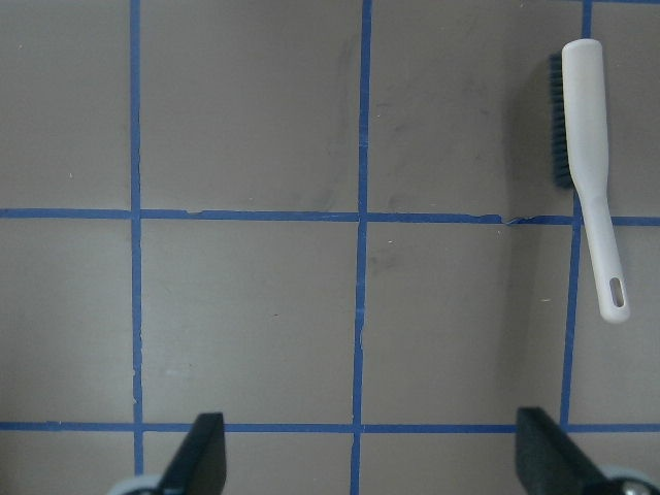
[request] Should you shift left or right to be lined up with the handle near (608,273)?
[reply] right
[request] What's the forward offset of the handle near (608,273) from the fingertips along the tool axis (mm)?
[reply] 295
